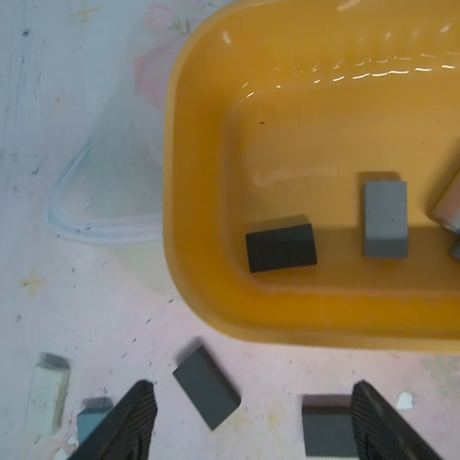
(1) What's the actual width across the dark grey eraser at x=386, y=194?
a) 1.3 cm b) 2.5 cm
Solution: b
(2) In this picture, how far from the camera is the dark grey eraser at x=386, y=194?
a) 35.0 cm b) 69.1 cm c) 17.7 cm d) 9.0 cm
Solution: c
